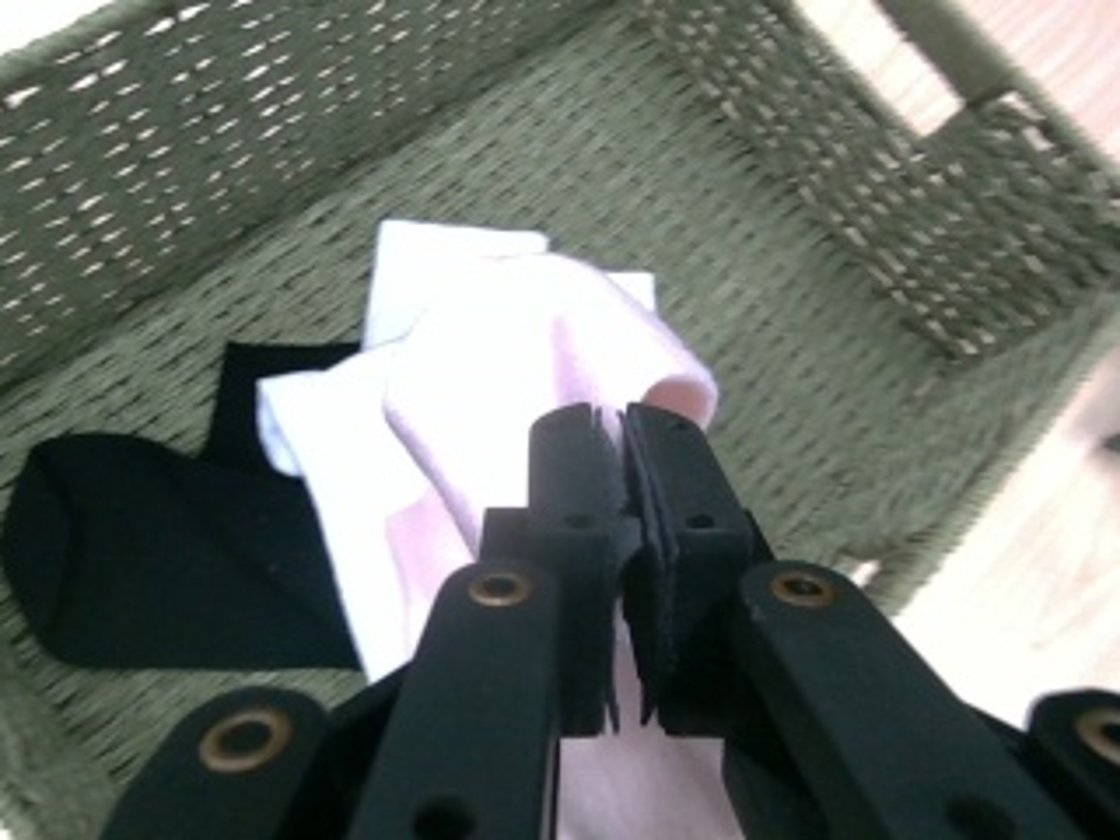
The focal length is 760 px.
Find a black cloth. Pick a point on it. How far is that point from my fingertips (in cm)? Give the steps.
Where the fingertips would meet: at (600, 470), depth ~ 11.4 cm
Black cloth: at (162, 544), depth ~ 26.1 cm
Forward = object depth - fingertip depth = 26.1 - 11.4 = 14.7 cm
Right of the fingertips ~ -13.8 cm
Down from the fingertips ~ 3.5 cm
Distance = sqrt(forward**2 + right**2 + down**2) = sqrt(14.7**2 + (-13.8)**2 + 3.5**2) = 20.5 cm
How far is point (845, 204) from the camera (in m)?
0.346
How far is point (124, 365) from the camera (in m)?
0.289
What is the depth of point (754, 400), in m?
0.333
